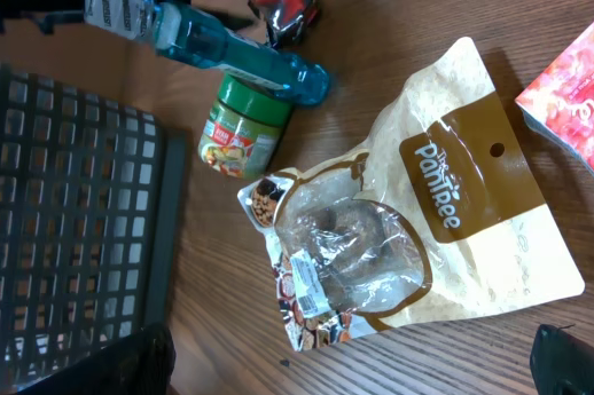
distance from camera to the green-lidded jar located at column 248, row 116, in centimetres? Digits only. 32.0
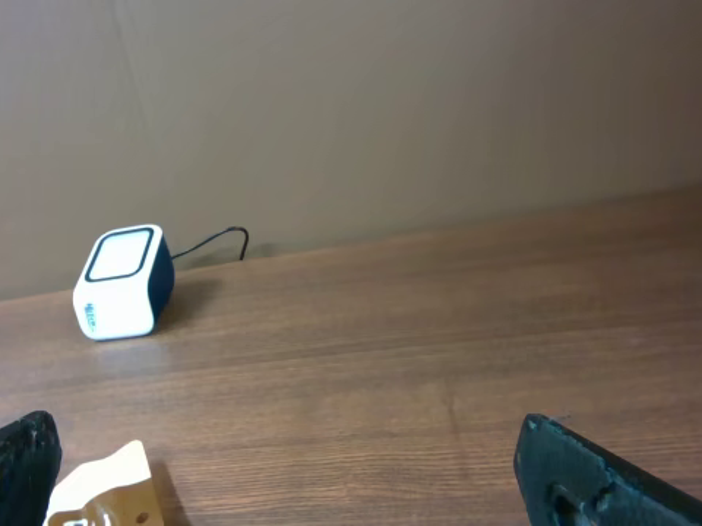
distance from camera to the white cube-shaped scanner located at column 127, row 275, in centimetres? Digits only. 51.5
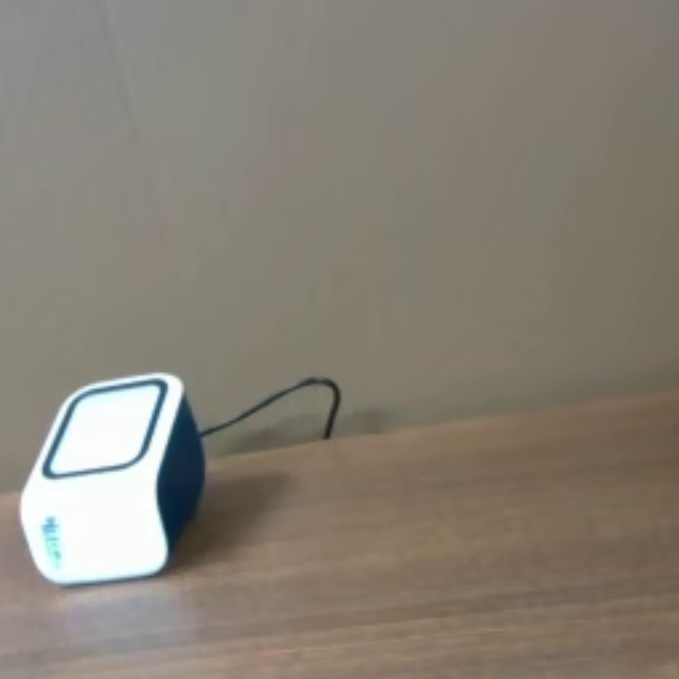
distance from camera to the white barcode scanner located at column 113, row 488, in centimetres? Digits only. 50.3
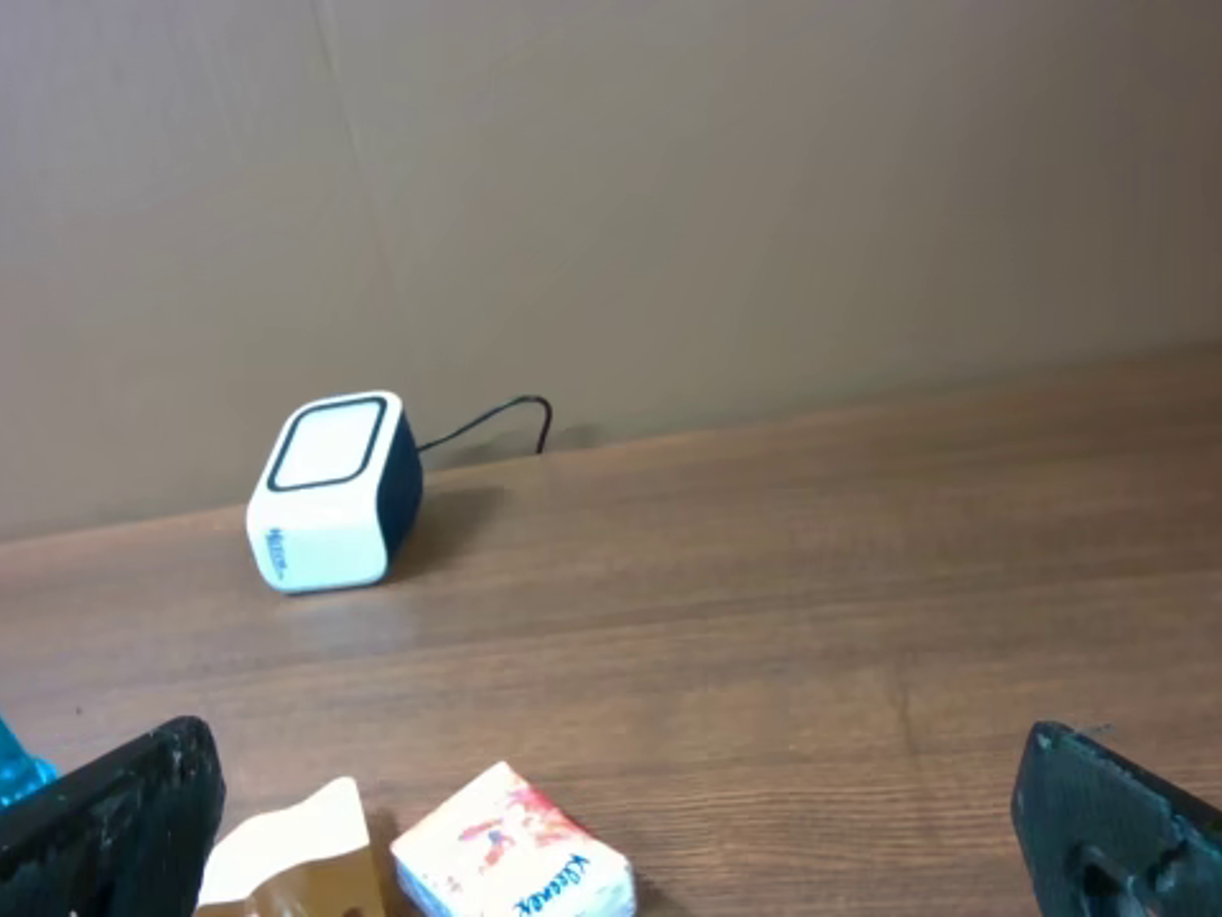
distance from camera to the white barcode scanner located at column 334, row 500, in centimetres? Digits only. 50.4
